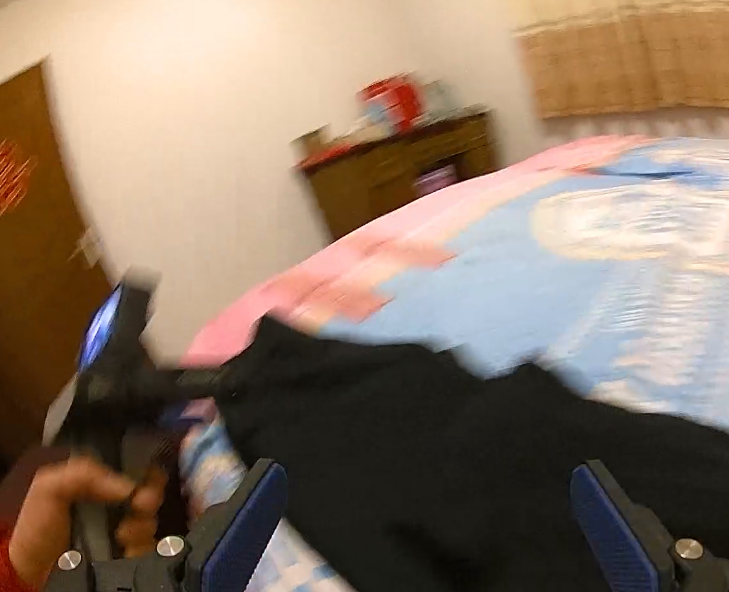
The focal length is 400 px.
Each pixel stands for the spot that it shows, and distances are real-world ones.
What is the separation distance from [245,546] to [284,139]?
96.65 inches

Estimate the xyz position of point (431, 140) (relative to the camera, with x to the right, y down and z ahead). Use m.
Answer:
(0.351, -0.897, 2.142)

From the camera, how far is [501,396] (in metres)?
0.211

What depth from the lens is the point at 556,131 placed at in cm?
211.3

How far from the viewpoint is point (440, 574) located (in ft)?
0.448

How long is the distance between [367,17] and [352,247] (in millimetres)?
2650

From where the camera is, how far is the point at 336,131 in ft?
7.946

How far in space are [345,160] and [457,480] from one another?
1.938 m

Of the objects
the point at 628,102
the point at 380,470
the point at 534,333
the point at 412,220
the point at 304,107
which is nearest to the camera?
the point at 380,470

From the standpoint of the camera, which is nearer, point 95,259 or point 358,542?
point 358,542

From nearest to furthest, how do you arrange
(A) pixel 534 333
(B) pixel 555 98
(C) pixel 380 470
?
(C) pixel 380 470, (A) pixel 534 333, (B) pixel 555 98

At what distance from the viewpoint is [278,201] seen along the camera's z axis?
230.0cm

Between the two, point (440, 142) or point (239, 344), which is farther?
point (440, 142)

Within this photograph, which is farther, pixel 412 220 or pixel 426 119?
pixel 426 119

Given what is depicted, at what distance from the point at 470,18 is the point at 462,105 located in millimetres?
665

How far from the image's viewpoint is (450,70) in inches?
96.69

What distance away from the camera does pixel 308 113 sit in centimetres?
231.1

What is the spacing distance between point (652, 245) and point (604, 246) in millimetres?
55

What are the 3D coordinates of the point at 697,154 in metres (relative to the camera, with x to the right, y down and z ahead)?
(0.766, -0.384, 0.664)

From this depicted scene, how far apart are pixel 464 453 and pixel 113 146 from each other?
2309 mm

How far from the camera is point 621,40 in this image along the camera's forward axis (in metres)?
1.452

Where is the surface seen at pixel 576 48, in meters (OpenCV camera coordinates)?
(1.082, -1.447, 1.678)

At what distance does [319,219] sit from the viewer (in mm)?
2417
